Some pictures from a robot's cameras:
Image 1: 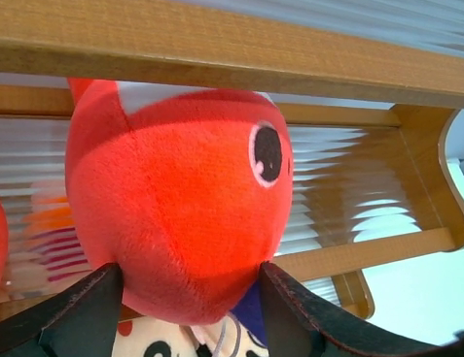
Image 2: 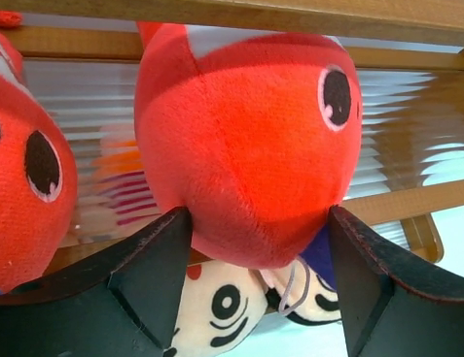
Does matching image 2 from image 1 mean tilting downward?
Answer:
yes
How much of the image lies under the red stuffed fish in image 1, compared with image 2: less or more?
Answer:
less
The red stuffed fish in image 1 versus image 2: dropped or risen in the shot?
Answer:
dropped
